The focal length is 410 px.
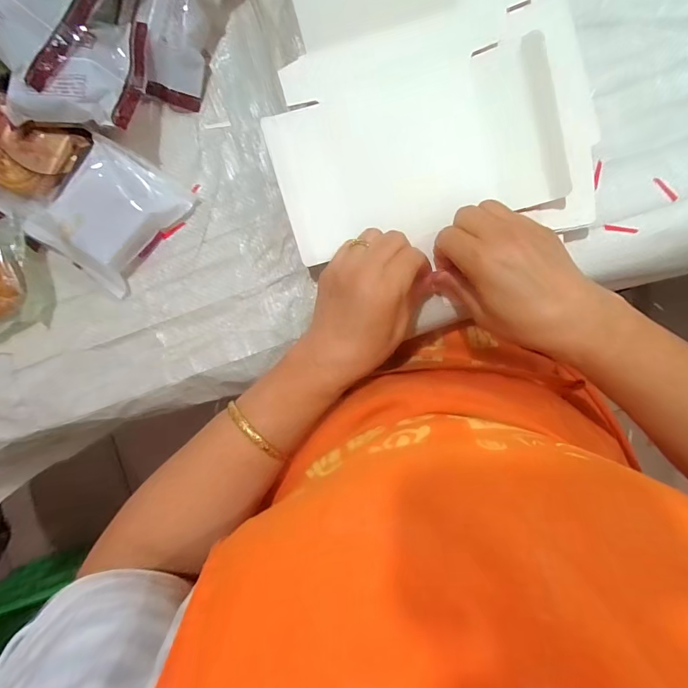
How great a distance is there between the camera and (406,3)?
310 millimetres

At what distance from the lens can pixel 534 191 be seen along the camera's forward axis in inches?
13.17

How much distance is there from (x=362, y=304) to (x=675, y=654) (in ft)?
0.764

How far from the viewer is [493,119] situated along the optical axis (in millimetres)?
328

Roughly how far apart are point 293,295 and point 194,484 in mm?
180

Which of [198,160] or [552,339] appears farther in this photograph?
[198,160]

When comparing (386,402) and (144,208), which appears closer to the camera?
(386,402)

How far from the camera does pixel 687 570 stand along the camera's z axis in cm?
15.6

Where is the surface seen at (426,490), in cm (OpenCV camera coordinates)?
(3.7, 6.5, 19.3)

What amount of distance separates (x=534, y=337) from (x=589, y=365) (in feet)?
0.130

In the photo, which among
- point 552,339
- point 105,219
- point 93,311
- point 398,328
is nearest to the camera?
point 552,339

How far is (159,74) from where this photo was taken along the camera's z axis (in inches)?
14.25

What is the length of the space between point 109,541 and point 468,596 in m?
0.264

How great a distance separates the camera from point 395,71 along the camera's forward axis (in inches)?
12.97

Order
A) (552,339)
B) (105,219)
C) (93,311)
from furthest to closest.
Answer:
(93,311), (105,219), (552,339)

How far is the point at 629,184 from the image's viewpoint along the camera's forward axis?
0.357 metres

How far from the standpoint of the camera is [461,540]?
6.44 inches

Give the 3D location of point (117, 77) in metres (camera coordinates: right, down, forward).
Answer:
(-0.196, -0.232, 0.345)

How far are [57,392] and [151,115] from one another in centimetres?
28.8

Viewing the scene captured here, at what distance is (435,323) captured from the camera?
390mm

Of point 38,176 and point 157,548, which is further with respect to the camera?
point 38,176

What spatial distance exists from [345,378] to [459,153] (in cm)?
21.7

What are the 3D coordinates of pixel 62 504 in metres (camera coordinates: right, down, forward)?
(-0.754, 0.423, 1.171)
